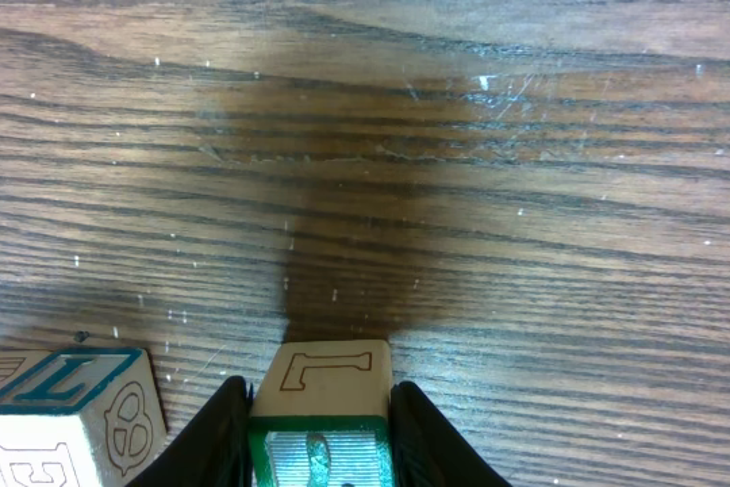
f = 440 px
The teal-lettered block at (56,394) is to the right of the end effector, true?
no
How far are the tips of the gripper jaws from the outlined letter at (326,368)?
Looks like 8 mm.
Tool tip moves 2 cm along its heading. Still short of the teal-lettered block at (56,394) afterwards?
no
